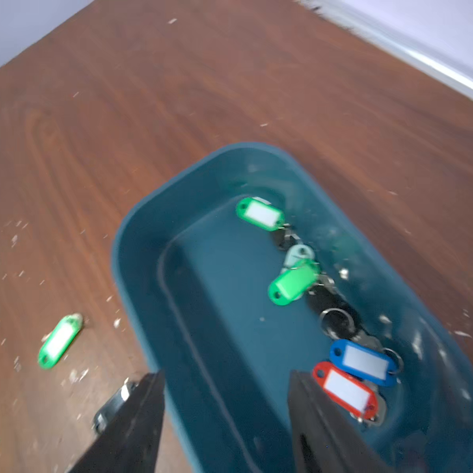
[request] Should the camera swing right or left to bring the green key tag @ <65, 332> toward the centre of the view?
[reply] Left.
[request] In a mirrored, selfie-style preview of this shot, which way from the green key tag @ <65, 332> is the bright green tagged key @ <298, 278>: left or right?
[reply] Left.
